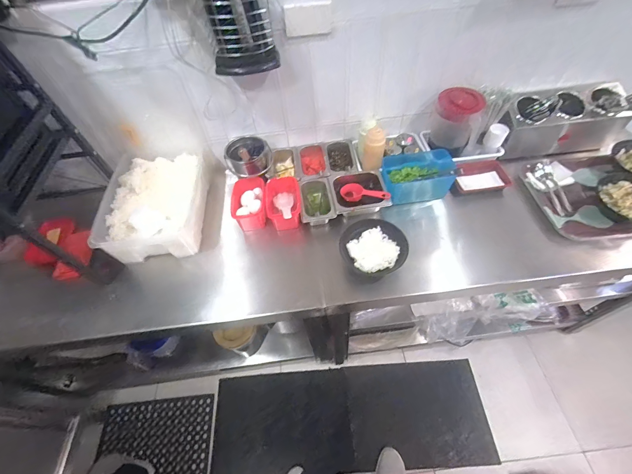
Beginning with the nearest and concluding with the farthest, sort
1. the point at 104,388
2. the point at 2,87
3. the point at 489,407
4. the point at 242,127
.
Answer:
the point at 2,87
the point at 242,127
the point at 489,407
the point at 104,388

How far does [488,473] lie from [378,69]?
1.495 metres

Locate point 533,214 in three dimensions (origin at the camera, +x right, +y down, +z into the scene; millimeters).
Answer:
(686, -71, 956)

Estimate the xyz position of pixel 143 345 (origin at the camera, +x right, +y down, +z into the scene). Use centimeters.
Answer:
(-70.3, 44.1, 123.7)

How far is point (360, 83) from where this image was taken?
95.0 centimetres

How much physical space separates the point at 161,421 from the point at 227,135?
51.00 inches

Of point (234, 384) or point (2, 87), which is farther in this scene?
point (234, 384)

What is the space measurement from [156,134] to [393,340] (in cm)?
118.2

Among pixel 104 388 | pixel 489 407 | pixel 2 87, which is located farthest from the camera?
pixel 104 388

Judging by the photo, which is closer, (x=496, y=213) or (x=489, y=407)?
(x=496, y=213)

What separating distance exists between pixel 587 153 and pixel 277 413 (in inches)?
63.61

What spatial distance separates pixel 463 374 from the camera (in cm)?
135.2

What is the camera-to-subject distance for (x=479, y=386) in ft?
4.383

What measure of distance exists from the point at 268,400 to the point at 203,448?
12.67 inches

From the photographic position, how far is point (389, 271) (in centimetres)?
82.7

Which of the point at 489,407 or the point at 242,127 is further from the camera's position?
the point at 489,407

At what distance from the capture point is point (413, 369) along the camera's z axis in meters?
1.346

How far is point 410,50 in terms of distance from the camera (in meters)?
0.888

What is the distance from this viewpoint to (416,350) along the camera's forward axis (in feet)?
4.760

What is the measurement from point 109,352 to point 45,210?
564 mm

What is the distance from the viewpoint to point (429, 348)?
1.433 meters

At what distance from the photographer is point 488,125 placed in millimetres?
964

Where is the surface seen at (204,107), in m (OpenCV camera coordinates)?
(-0.348, -0.403, 0.943)
